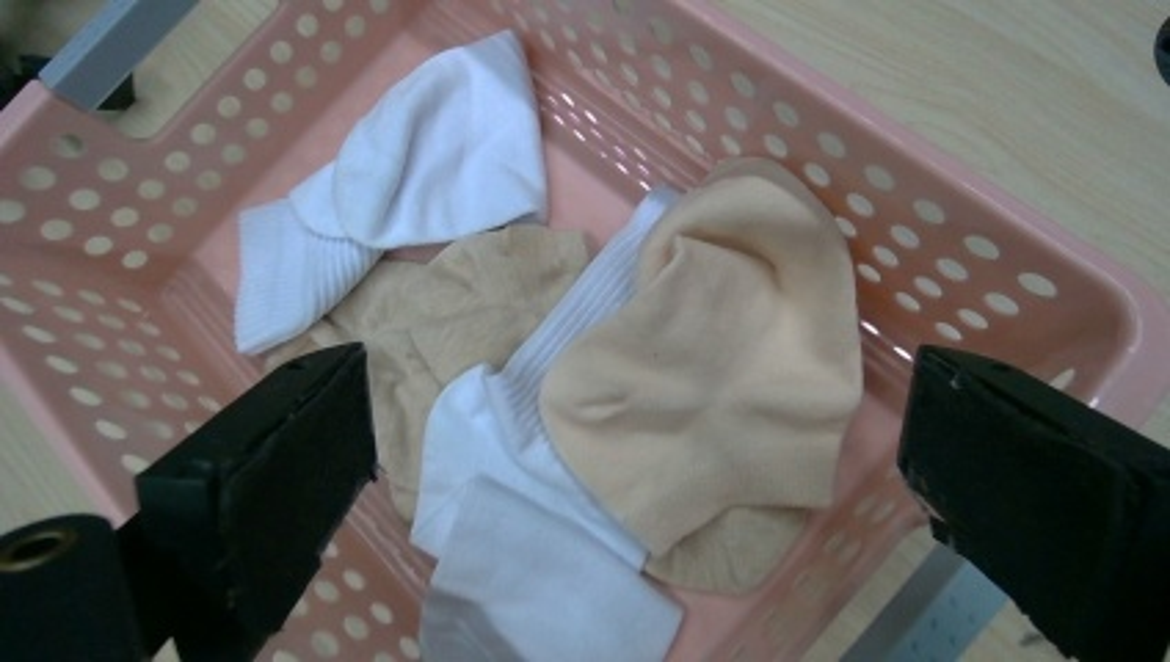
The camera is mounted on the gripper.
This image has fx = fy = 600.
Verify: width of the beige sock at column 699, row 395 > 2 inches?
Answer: yep
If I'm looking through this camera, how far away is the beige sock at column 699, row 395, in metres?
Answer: It's roughly 0.189 metres from the lens.
